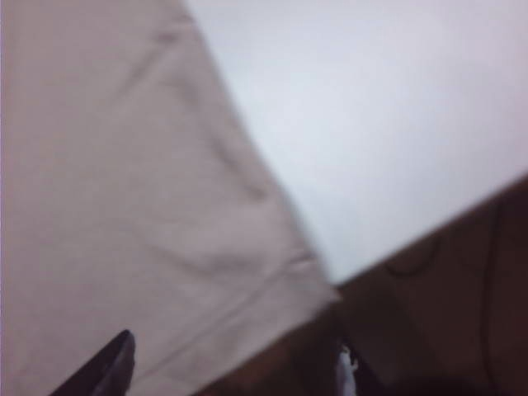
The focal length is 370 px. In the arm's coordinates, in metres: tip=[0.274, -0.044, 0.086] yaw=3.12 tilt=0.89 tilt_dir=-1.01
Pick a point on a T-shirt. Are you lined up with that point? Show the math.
T-shirt: at (124, 206)
Where the gripper would land if lowered straight down: (498, 271)
Error right in the image ≈ -0.127 m
Error up in the image ≈ 0.048 m
Image right, in the arm's axes = (cos(yaw), sin(yaw)) = (cos(3.12), sin(3.12)) = (-1.000, 0.022)
Image up, in the arm's axes = (-sin(yaw), cos(yaw)) = (-0.022, -1.000)
Move = error right × image right + error up × image up = -0.127 × (-1.000, 0.022) + 0.048 × (-0.022, -1.000) = (0.126, -0.051) m
Goal = tip + move = (0.274, -0.044) + (0.126, -0.051) = (0.400, -0.095) m
Length of the move = √(0.126² + (-0.051)²) = 0.136 m
Lined up (within 0.02 m)? 0.136 ≥ 0.02, so no
